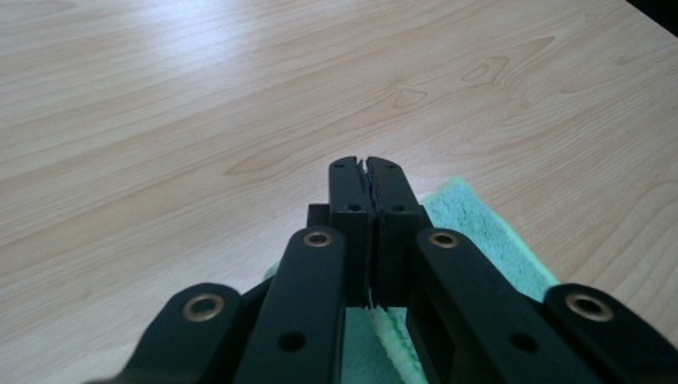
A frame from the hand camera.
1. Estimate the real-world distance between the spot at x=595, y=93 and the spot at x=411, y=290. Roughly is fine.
31 centimeters
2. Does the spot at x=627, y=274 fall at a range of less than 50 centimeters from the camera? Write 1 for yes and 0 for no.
1
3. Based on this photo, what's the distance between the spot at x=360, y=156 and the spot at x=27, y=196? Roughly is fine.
18 centimeters
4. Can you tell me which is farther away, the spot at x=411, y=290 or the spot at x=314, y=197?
the spot at x=314, y=197
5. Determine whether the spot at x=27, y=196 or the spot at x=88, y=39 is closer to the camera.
the spot at x=27, y=196
